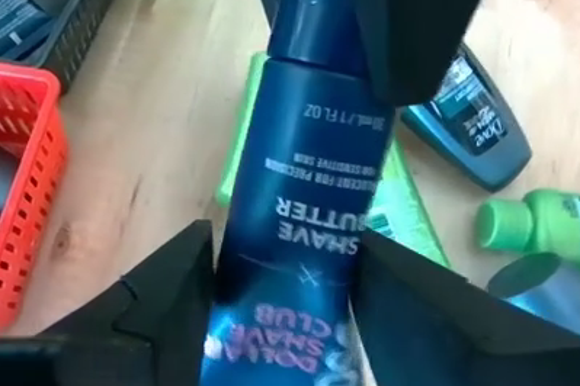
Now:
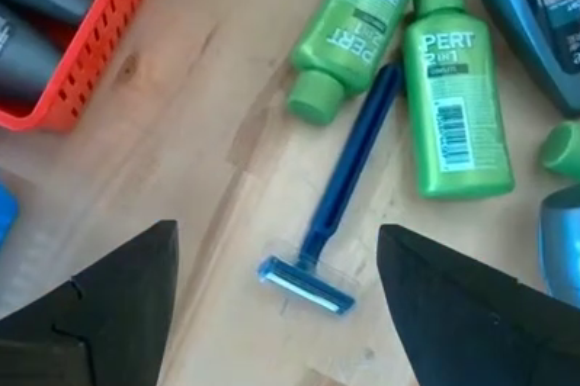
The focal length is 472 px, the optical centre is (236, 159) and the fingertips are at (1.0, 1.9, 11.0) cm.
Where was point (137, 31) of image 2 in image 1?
[63, 202]
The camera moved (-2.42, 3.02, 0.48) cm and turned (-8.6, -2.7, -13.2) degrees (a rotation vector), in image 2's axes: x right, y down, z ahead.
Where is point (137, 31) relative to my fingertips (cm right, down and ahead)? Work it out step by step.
In image 1: (63, 202)
Lens distortion: small
With the camera's turn undone = (63, 202) rotated by (8.6, 2.7, 13.2) degrees = (90, 94)
Parallax in y = 94 − 31 = 63 px
Pixels from centre = 94 − 159 = -65 px
Depth = (focal length × move down − pixels from centre × move ahead) ÷ parallax = (472 × 3.02 − (-65) × 0.48) ÷ 63 = (1425.44 − (-31.2)) ÷ 63 = 1456.64 ÷ 63 = 23.1 cm
Right of the camera = (x − centre x) × depth ÷ focal length = (137 − 236) × 23.1 ÷ 472 = -4.8 cm
Down from the camera = (y − centre y) × depth ÷ focal length = (31 − 159) × 23.1 ÷ 472 = -6.3 cm
From the fingertips = (right, down, depth) − fingertips = (-4.8, -6.3, 23.1) − (1.0, 1.9, 11.0) = (-5.8, -8.2, 12.1) cm
Between the fingers? no
